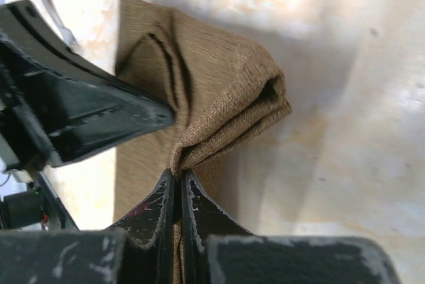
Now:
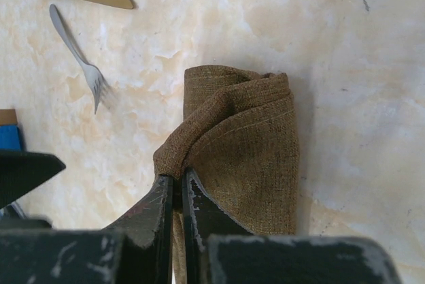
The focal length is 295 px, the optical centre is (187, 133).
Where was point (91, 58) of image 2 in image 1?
[66, 23]
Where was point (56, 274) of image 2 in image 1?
on the gripper
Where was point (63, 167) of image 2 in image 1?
moved
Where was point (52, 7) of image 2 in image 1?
out of view
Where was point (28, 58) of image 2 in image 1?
hidden
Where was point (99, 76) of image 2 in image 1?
[71, 37]
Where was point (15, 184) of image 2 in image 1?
moved
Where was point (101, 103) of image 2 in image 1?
hidden
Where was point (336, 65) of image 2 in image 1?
out of view
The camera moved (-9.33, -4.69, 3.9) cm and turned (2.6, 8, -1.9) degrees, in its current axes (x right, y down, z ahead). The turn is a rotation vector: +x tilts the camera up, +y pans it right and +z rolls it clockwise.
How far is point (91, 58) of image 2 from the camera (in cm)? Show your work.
Same point in image 1: (66, 23)
Lens distortion: small
Corrected for the turn = (66, 23) rotated by (-2.6, -8, 1.9) degrees = (21, 26)
Shift in x = 21 − 91 = -70 px
Pixels from centre = 21 − 187 = -166 px
Depth = (focal length × move right − pixels from centre × move ahead) ÷ shift = (295 × (-9.33) − (-166) × 3.9) ÷ (-70) = (-2752.35 − (-647.4)) ÷ (-70) = -2104.95 ÷ (-70) = 30.1 cm
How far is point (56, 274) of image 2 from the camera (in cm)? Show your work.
Same point in image 1: it moves with the camera, so can't triangulate
Estimated depth ≈ 3.0 cm
